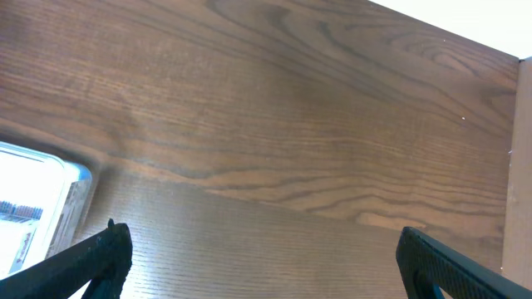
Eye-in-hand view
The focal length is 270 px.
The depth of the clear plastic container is 289 millimetres.
